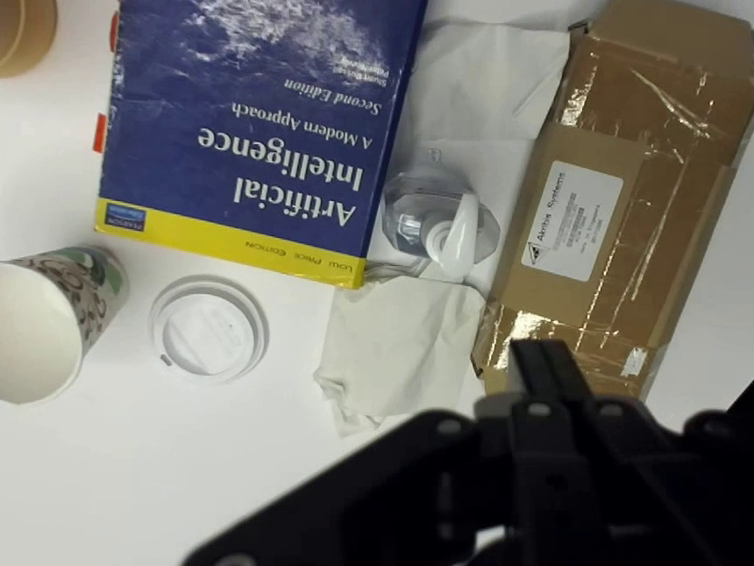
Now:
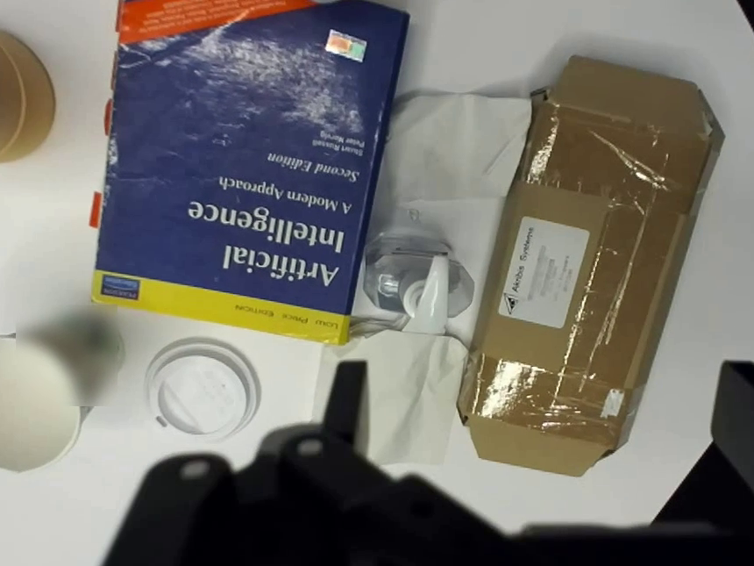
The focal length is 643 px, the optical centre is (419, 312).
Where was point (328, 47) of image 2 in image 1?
out of view
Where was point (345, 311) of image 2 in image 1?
[361, 253]
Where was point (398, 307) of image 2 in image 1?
[419, 250]
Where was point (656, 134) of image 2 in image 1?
[703, 77]
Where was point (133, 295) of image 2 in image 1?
[139, 226]
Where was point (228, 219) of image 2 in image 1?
[240, 150]
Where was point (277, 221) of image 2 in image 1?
[292, 154]
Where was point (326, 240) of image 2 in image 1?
[343, 177]
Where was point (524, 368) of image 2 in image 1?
[544, 322]
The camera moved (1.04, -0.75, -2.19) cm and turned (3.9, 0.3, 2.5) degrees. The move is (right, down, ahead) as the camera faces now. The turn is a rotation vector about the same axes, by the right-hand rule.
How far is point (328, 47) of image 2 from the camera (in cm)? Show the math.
Same point in image 1: out of view, so can't triangulate
Depth ≈ 43.5 cm
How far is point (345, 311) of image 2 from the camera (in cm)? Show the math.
Same point in image 1: (361, 253)
Lens distortion: small
With the camera's turn undone = (361, 253) rotated by (-3.9, -0.3, -2.5) degrees = (356, 300)
Disparity in x = 356 - 345 = 11 px
Pixels from centre = 356 - 419 = -63 px
Depth = (focal length · move right - pixels from centre · move ahead) / disparity = (643 · 1.04 - (-63) · (-2.19)) / 11 = (668.72 - 137.97) / 11 = 530.75 / 11 = 48.2 cm
